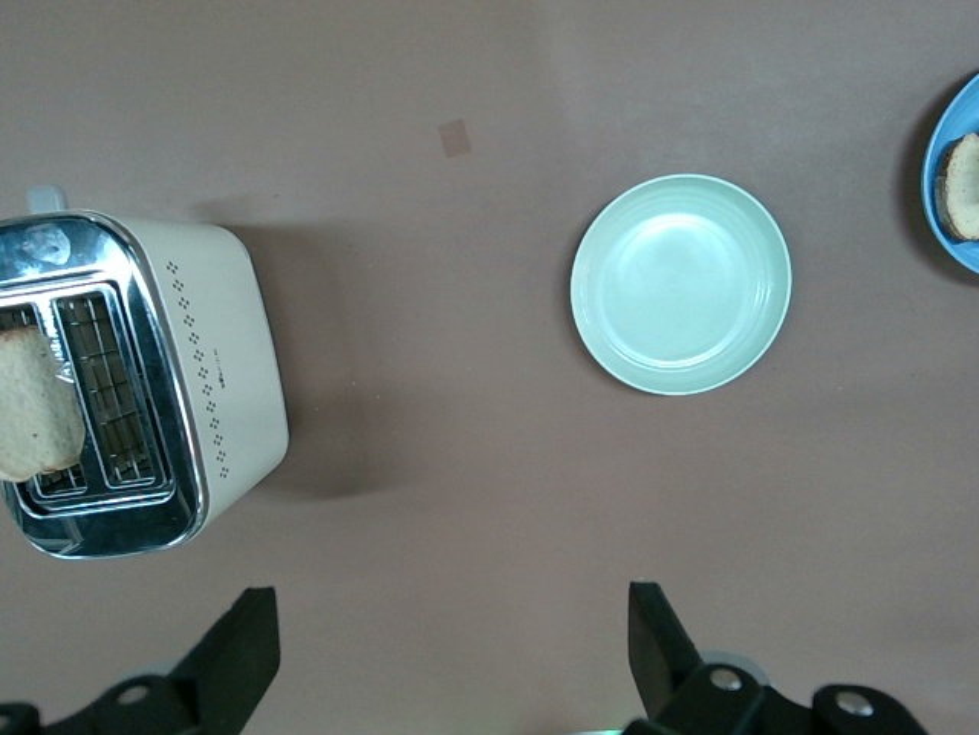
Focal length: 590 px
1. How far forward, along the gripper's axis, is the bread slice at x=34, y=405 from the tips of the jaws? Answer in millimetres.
250 mm
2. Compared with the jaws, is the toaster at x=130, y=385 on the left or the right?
left
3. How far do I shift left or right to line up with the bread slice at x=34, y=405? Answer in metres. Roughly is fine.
left by 0.31 m
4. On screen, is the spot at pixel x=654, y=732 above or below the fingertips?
below
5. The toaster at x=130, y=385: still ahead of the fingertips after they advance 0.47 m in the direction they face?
no
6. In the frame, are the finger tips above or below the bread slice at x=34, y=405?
below
